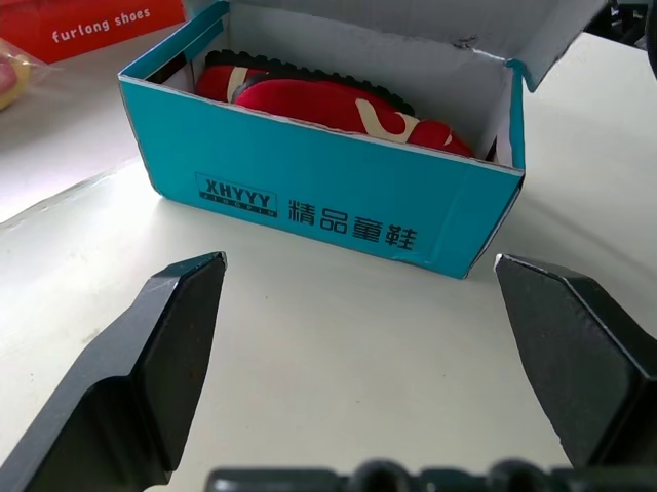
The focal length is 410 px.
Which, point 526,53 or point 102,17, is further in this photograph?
point 102,17

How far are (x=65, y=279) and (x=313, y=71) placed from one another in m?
0.208

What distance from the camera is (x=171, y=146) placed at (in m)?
0.227

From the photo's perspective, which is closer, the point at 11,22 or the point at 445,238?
the point at 445,238

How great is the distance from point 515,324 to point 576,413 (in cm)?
2.7

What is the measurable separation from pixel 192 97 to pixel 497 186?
15.1 cm

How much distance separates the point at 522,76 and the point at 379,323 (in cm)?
17.0

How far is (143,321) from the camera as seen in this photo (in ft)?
0.222

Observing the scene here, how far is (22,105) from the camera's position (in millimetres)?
321

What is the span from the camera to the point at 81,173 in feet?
0.911

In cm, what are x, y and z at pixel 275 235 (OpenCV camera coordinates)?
(-3.2, -0.7, 24.6)

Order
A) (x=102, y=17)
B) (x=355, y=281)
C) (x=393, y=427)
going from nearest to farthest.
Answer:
1. (x=393, y=427)
2. (x=355, y=281)
3. (x=102, y=17)

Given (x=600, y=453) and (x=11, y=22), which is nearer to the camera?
(x=600, y=453)

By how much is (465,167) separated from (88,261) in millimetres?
212

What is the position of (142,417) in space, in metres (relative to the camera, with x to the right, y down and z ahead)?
(-0.029, 0.027, 0.063)

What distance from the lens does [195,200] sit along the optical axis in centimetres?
25.4

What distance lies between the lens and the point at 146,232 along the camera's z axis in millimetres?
245

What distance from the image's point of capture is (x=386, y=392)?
0.183 m

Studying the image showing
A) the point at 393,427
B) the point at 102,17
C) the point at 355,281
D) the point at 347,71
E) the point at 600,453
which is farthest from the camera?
the point at 102,17

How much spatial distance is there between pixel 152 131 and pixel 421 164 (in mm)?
149

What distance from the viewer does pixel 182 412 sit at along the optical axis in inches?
2.90

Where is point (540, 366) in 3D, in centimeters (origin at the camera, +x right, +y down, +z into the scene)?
(4.5, 2.5, 8.5)

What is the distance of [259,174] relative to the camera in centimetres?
22.0
